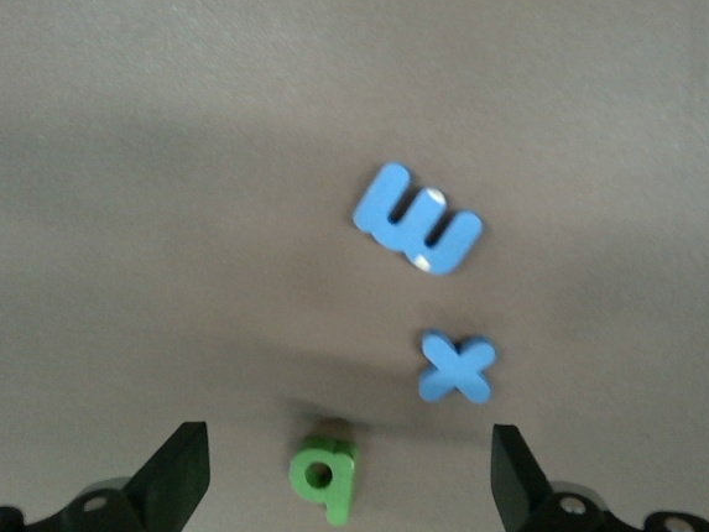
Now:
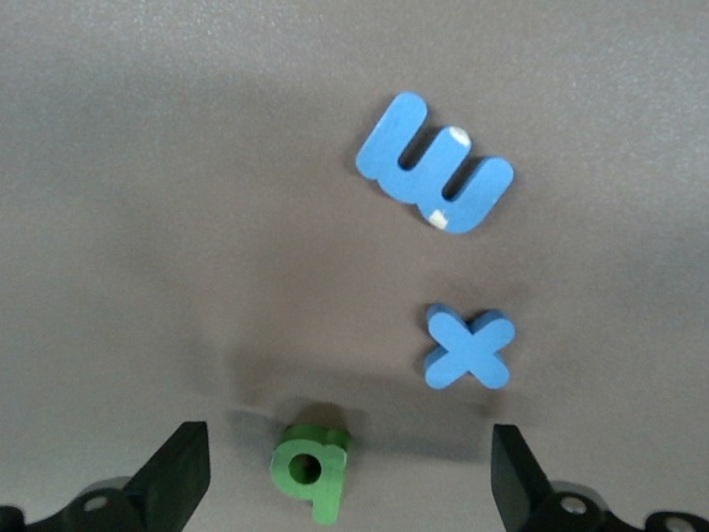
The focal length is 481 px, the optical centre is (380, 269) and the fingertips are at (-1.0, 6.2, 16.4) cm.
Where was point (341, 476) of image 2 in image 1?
[350, 481]
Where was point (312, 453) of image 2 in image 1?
[324, 461]
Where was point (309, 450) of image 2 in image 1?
[322, 459]
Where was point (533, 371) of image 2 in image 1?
[512, 388]
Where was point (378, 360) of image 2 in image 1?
[378, 378]
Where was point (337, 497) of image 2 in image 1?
[347, 500]
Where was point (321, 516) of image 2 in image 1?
[333, 518]
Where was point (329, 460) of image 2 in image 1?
[339, 468]
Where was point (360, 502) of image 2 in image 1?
[368, 505]
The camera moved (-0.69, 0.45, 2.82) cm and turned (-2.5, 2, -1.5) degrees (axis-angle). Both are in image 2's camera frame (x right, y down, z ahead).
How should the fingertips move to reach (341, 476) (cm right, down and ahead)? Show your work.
Same point in image 1: (350, 481)
Lens distortion: small
Without the rotation = (350, 481) rotated by (2.5, -2, 1.5) degrees = (329, 456)
Parallax in y = 456 - 476 = -20 px
Pixels from centre = 456 - 269 = 187 px
Depth = (focal length * move down - pixels from centre * move ahead) / parallax = (481 * 0.45 - 187 * 2.82) / (-20) = (216.45 - 527.34) / (-20) = -310.89 / (-20) = 15.5 cm
Right of the camera = (x - centre x) * depth / focal length = (341 - 380) * 15.5 / 481 = -1.3 cm
Down from the camera = (y - centre y) * depth / focal length = (476 - 269) * 15.5 / 481 = 6.7 cm
From the fingertips = (right, down, depth) - fingertips = (-1.3, 6.7, 15.5) - (-1.0, 6.2, 16.4) = (-0.3, 0.5, -0.9) cm
Is that point where the fingertips would close? yes
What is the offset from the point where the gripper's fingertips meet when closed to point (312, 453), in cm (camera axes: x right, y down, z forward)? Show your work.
Same point in image 1: (324, 461)
Lens distortion: small
Without the rotation = (324, 461) rotated by (2.5, -2, 1.5) degrees = (303, 436)
Parallax in y = 436 - 453 = -17 px
Pixels from centre = 436 - 269 = 167 px
Depth = (focal length * move down - pixels from centre * move ahead) / parallax = (481 * 0.45 - 167 * 2.82) / (-17) = (216.45 - 470.94) / (-17) = -254.49 / (-17) = 15.0 cm
Right of the camera = (x - centre x) * depth / focal length = (312 - 380) * 15.0 / 481 = -2.1 cm
Down from the camera = (y - centre y) * depth / focal length = (453 - 269) * 15.0 / 481 = 5.7 cm
From the fingertips = (right, down, depth) - fingertips = (-2.1, 5.7, 15.0) - (-1.0, 6.2, 16.4) = (-1.1, -0.5, -1.4) cm
Is that point where the fingertips would close? yes
